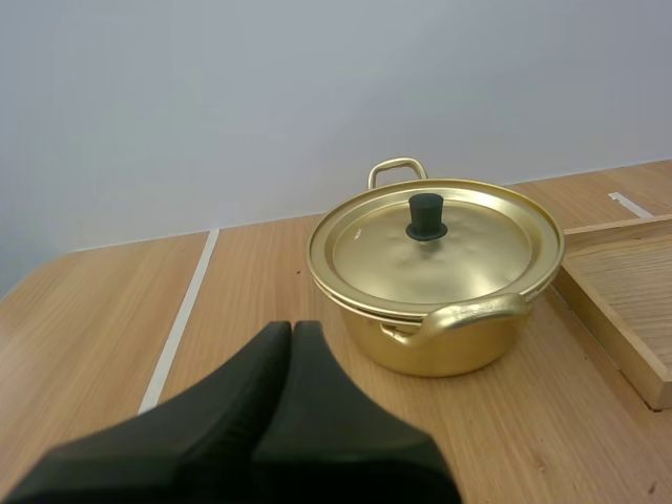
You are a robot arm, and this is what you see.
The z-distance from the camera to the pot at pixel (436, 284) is 0.241 metres.
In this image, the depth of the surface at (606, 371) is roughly 0.257 metres.
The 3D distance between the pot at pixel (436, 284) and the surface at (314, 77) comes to 0.273 metres.
